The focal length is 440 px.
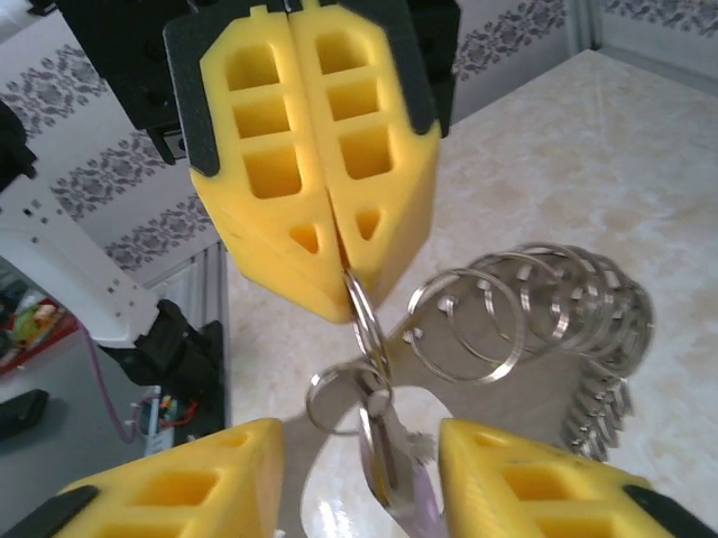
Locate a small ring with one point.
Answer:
[337, 398]

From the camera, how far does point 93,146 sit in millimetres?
674

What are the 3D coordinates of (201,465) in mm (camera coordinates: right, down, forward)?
(-26, 31, 71)

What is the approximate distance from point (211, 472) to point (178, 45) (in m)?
0.086

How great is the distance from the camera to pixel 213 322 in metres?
0.662

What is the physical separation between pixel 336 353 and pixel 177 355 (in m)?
0.193

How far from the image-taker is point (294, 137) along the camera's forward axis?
0.294 ft

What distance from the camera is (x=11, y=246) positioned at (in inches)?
14.40

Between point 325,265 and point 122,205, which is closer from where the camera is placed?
point 325,265

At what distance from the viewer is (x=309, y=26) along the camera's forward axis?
0.311 ft

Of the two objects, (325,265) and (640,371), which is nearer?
(325,265)

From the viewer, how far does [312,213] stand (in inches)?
3.45

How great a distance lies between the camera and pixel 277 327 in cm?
60.5

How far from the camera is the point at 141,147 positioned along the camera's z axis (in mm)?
693

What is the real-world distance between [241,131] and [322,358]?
46.0 cm

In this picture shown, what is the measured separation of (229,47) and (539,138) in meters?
0.625

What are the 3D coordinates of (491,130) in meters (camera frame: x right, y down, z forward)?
(0.209, -0.225, 0.691)

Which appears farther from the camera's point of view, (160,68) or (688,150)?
(688,150)

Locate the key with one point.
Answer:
[387,465]
